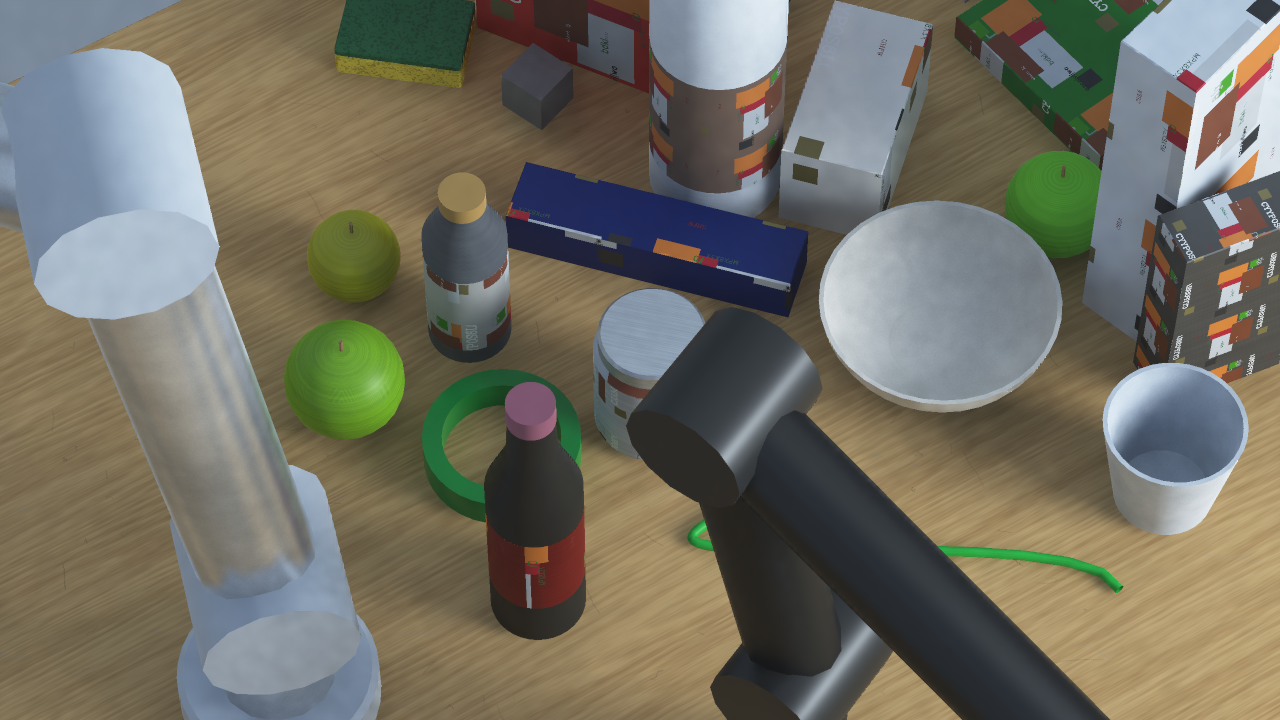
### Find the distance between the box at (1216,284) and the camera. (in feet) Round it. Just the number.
9

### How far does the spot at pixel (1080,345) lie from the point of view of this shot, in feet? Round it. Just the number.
10

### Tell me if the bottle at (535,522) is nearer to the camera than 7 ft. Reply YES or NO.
NO

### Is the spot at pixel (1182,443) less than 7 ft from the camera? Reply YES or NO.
NO

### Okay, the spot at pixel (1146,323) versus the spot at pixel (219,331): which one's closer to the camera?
spot at pixel (219,331)

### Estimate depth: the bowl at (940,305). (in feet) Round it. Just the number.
10

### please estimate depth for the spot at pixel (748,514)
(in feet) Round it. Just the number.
8

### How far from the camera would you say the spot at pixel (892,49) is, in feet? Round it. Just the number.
10

